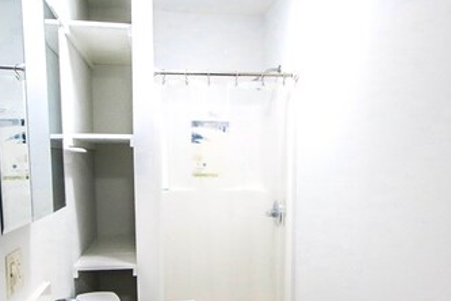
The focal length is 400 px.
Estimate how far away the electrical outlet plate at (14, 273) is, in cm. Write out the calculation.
Edge pixels: (13, 250), (14, 294)
True size ≈ 12.8 cm
Size in the image = √((14 - 13)² + (294 - 250)²) = 44 px
Distance from the camera = focal length × true size / size in the image = 400 × 12.8 / 44 = 116.4 cm
